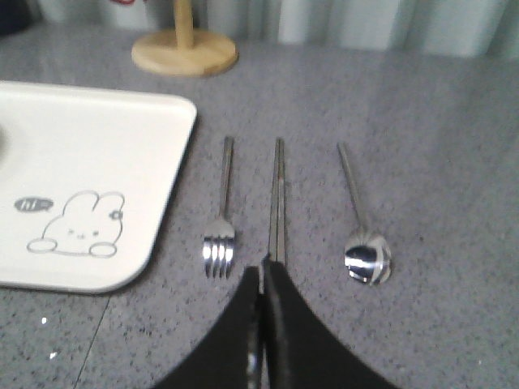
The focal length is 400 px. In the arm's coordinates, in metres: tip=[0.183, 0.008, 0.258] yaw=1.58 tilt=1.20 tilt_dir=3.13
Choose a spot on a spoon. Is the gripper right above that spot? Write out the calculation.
Spoon: pixel (366, 251)
Going straight down, the gripper lands: below the picture
Offset right in the picture ≈ 0.086 m
Offset up in the picture ≈ 0.133 m
Picture right, in the arm's axes = (cos(yaw), sin(yaw)) = (cos(1.58), sin(1.58)) = (-0.009, 1.000)
Picture up, in the arm's axes = (-sin(yaw), cos(yaw)) = (-1.000, -0.009)
Move = offset right × picture right + offset up × picture up = 0.086 × (-0.009, 1.000) + 0.133 × (-1.000, -0.009) = (-0.134, 0.085) m
Goal = tip + move = (0.183, 0.008) + (-0.134, 0.085) = (0.049, 0.093) m
Length of the move = √((-0.134)² + 0.085²) = 0.159 m
Lined up (within 0.02 m)? 0.159 ≥ 0.02, so no
